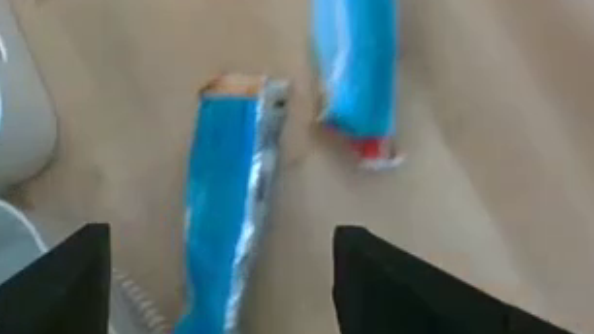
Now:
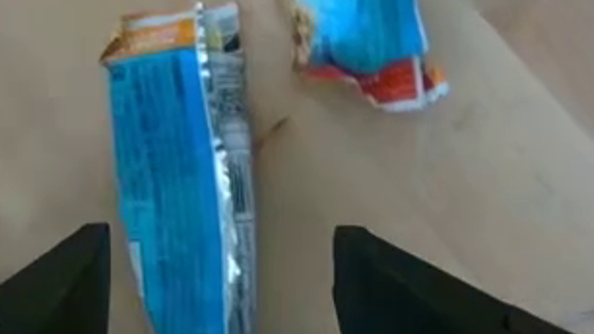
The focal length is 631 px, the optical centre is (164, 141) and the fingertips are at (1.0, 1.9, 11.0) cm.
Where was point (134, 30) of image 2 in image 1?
[224, 78]
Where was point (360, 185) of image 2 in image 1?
[338, 207]
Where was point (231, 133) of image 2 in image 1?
[266, 157]
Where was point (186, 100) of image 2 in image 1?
[244, 130]
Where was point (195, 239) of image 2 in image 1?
[227, 214]
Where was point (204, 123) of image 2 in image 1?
[252, 146]
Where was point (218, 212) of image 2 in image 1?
[248, 195]
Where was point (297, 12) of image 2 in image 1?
[322, 93]
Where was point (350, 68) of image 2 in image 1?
[346, 132]
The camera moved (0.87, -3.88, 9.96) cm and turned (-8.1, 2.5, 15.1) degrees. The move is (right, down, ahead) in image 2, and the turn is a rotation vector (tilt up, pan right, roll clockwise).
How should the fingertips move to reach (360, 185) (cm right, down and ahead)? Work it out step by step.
In image 1: (338, 207)
Lens distortion: small
Without the rotation = (338, 207) rotated by (8.1, -2.5, -15.1) degrees = (308, 75)
Disparity in y = 75 - 185 = -110 px
Pixels from centre = 75 - 141 = -66 px
Depth = (focal length × move down - pixels from centre × move ahead) / disparity = (631 × (-3.88) - (-66) × 9.96) / (-110) = (-2448.28 - (-657.36)) / (-110) = -1790.92 / (-110) = 16.3 cm
Right of the camera = (x - centre x) × depth / focal length = (360 - 164) × 16.3 / 631 = 5.1 cm
Down from the camera = (y - centre y) × depth / focal length = (185 - 141) × 16.3 / 631 = 1.1 cm
Offset = (right, down, depth) - fingertips = (5.1, 1.1, 16.3) - (1.0, 1.9, 11.0) = (4.1, -0.8, 5.3) cm
Between the fingers? no
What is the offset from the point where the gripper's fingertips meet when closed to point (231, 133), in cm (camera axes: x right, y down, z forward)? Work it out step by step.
In image 1: (266, 157)
Lens distortion: small
Without the rotation = (266, 157) rotated by (8.1, -2.5, -15.1) degrees = (228, 45)
Disparity in y = 45 - 133 = -88 px
Pixels from centre = 45 - 141 = -96 px
Depth = (focal length × move down - pixels from centre × move ahead) / disparity = (631 × (-3.88) - (-96) × 9.96) / (-88) = (-2448.28 - (-956.16)) / (-88) = -1492.12 / (-88) = 17.0 cm
Right of the camera = (x - centre x) × depth / focal length = (231 - 164) × 17.0 / 631 = 1.8 cm
Down from the camera = (y - centre y) × depth / focal length = (133 - 141) × 17.0 / 631 = -0.2 cm
Offset = (right, down, depth) - fingertips = (1.8, -0.2, 17.0) - (1.0, 1.9, 11.0) = (0.8, -2.1, 6.0) cm
Between the fingers? no
